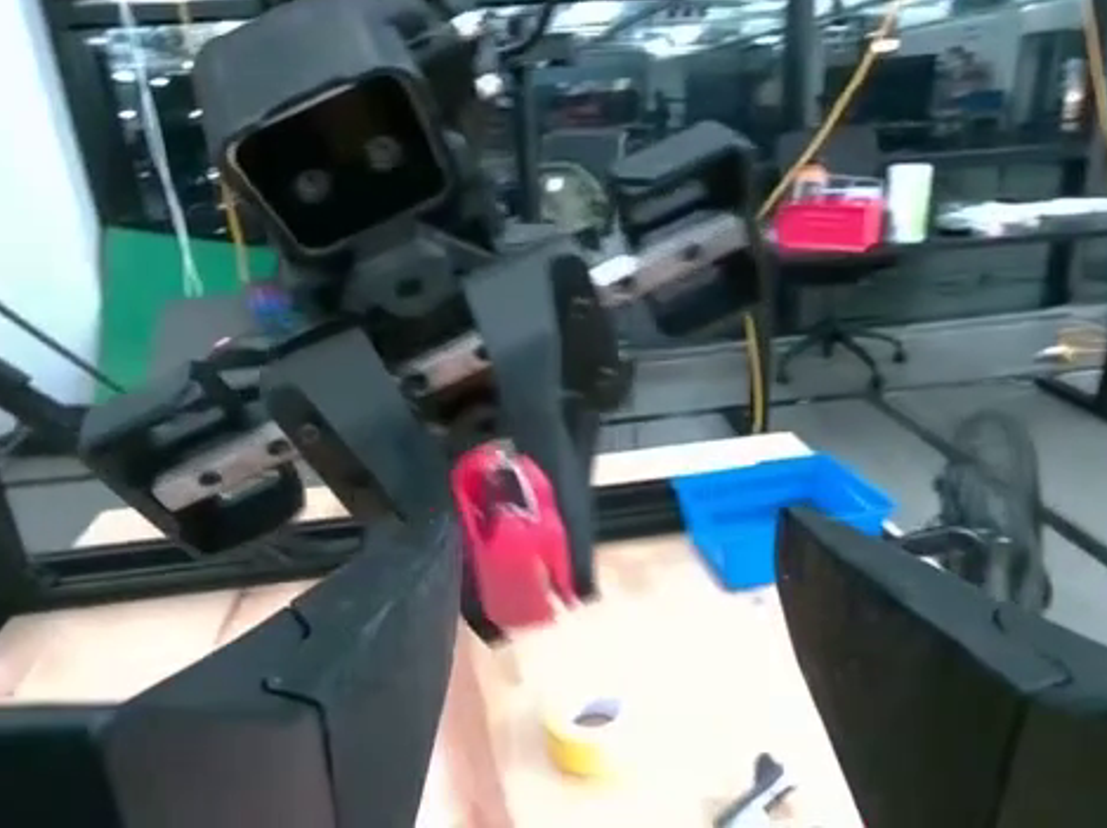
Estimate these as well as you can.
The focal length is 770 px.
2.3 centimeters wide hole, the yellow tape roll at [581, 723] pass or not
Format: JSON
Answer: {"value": false}
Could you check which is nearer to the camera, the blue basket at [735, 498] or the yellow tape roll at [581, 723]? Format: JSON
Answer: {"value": "yellow tape roll"}
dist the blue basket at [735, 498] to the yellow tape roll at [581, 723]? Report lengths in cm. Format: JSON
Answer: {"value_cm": 28.2}
